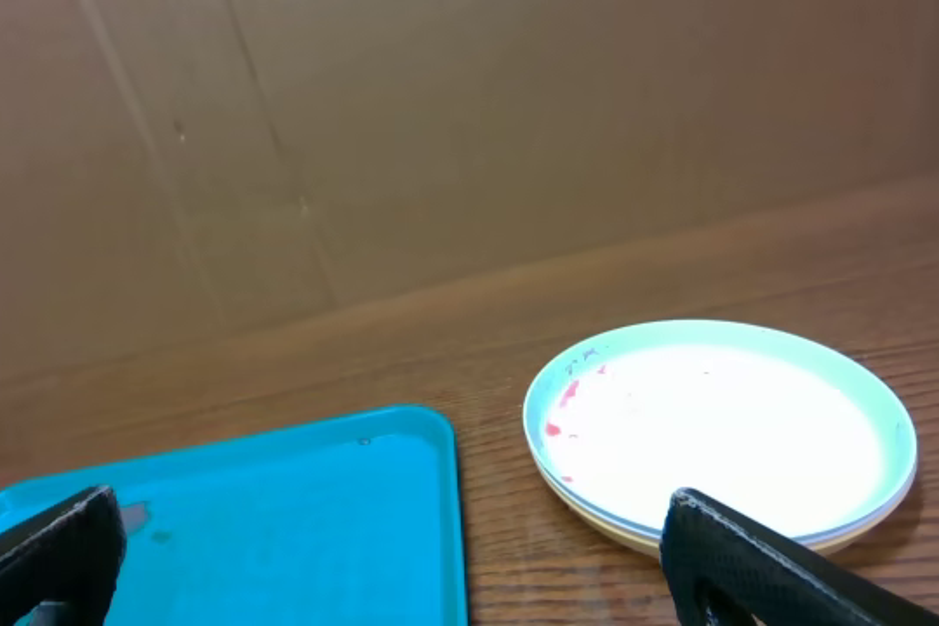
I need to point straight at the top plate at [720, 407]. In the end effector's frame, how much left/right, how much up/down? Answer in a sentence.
The sideways and vertical offset from the gripper's axis to the top plate at [720, 407] is 7.8 in to the right and 4.8 in down.
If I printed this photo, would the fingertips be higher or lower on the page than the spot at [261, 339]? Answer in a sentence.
In the photo, the fingertips appear lower than the spot at [261, 339].
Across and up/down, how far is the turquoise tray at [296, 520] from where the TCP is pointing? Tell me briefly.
About 2.4 in to the left and 8.0 in down.
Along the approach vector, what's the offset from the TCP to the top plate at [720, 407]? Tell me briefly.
8.4 in ahead.
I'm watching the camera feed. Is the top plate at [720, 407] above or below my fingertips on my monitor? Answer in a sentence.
In the image, the top plate at [720, 407] is above the fingertips.
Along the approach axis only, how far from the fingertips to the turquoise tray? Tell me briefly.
Around 7.9 in to go.
